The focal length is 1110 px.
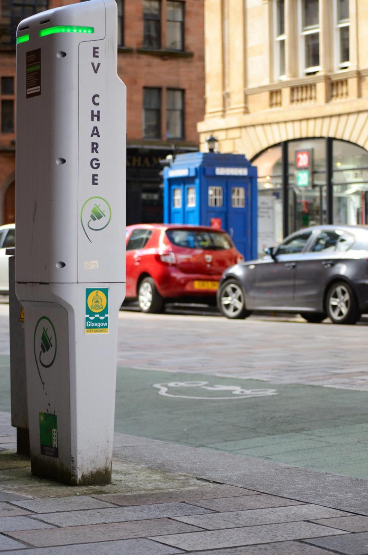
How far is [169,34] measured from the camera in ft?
144

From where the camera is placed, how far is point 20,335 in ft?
20.1

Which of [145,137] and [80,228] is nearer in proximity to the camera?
[80,228]

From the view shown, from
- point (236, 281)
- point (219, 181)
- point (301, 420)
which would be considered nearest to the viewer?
point (301, 420)

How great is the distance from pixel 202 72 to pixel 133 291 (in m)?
24.4

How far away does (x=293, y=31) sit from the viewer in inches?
1141

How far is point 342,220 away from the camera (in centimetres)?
2787

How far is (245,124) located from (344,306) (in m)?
13.9

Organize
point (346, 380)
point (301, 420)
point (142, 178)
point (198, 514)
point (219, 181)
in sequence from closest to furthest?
point (198, 514), point (301, 420), point (346, 380), point (219, 181), point (142, 178)

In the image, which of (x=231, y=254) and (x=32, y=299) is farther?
(x=231, y=254)

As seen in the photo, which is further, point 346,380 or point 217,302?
point 217,302

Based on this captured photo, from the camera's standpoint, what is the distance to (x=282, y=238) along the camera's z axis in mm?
29349

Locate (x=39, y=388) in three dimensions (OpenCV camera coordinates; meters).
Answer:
(-0.72, 0.55, 5.58)

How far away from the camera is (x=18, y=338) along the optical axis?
616cm

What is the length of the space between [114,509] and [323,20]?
2453cm

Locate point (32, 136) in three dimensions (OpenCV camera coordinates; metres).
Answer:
(-0.76, -0.70, 5.53)

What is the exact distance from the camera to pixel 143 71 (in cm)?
4303

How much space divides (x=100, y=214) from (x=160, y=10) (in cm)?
3969

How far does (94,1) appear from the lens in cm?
553

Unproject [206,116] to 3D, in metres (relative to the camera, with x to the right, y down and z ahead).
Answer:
(0.66, -4.66, 32.21)

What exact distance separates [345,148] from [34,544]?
24.2 meters

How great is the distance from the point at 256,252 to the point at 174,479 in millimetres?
20651

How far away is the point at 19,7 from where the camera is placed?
42167mm
